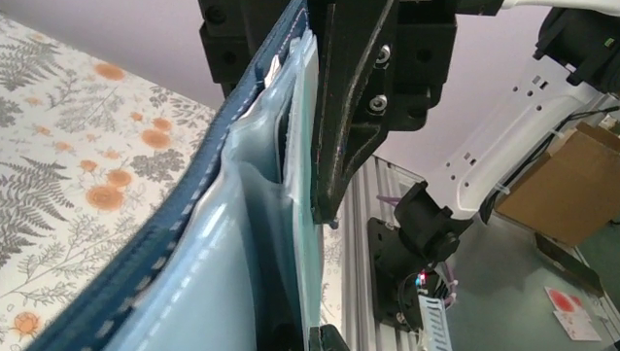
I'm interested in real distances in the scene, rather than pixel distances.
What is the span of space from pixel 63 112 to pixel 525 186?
0.850 m

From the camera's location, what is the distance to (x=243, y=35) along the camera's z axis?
0.547ft

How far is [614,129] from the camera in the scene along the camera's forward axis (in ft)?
2.664

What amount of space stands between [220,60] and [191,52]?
636 millimetres

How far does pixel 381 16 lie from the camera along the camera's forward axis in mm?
136

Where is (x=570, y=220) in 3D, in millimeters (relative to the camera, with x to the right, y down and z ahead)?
(570, 98, 922)

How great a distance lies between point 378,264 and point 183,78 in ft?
1.621

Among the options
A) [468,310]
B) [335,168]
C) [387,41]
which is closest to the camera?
[335,168]

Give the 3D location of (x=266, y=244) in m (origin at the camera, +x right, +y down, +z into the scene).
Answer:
(-0.007, 0.011, 0.068)

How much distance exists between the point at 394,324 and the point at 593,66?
0.360 metres

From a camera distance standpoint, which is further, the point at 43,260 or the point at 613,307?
the point at 613,307

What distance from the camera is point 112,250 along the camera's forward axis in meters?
0.440

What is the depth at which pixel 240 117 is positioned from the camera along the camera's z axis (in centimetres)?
6.5

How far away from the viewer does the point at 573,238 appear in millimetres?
949

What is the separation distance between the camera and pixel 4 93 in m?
0.542

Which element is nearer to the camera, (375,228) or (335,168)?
(335,168)

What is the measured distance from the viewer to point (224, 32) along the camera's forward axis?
0.166 m

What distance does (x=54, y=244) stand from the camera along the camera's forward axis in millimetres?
415

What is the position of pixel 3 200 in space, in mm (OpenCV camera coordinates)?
(-319, 26, 425)

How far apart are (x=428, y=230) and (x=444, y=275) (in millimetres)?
180

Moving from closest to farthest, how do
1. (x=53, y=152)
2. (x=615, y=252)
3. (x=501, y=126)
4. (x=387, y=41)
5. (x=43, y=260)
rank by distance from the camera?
(x=387, y=41) < (x=43, y=260) < (x=501, y=126) < (x=53, y=152) < (x=615, y=252)

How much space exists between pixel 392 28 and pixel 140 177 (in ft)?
1.535

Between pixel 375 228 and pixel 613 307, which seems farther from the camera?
pixel 613 307
